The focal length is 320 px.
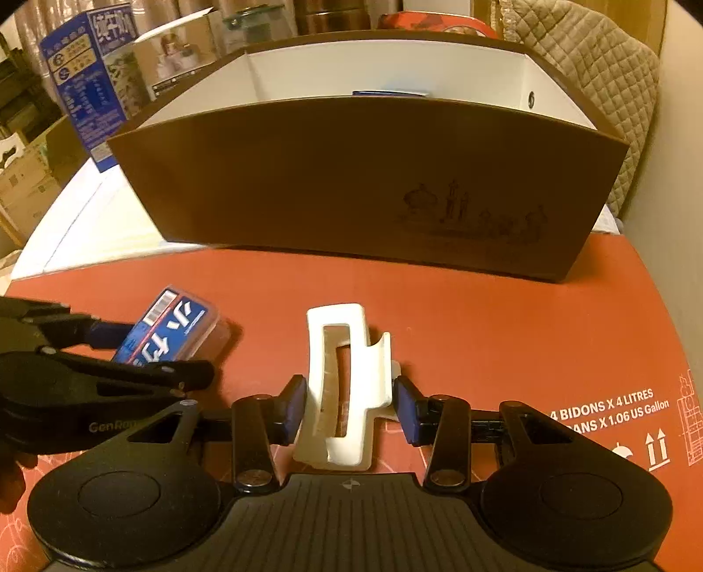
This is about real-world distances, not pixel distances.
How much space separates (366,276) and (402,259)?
0.029 meters

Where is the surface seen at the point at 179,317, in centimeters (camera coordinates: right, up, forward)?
(-10.6, -0.8, 18.4)

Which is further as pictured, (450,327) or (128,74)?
(128,74)

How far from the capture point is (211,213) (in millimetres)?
225

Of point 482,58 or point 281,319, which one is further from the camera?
point 482,58

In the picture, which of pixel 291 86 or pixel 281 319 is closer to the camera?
pixel 281 319

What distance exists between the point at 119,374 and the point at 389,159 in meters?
0.165

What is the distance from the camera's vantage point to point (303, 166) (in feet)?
0.573

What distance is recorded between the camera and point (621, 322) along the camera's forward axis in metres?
0.181

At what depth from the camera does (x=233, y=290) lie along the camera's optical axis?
0.233 meters

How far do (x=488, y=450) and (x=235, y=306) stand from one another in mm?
186

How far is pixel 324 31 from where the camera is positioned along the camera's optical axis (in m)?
0.349

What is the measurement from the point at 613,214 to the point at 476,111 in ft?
2.555

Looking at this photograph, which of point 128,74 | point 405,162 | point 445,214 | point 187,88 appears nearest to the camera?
point 405,162

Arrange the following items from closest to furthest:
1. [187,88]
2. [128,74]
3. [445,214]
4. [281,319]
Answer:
[445,214]
[281,319]
[187,88]
[128,74]

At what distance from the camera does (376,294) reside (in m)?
0.218

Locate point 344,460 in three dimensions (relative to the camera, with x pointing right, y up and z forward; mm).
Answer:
(-3, -65, 127)

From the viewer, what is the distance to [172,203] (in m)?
0.222

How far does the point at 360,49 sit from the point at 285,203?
0.246 meters

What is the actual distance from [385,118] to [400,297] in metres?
0.114

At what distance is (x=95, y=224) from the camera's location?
31.8cm

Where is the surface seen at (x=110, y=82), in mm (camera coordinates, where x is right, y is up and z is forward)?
(-352, 324, 297)

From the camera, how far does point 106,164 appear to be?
15.61 inches
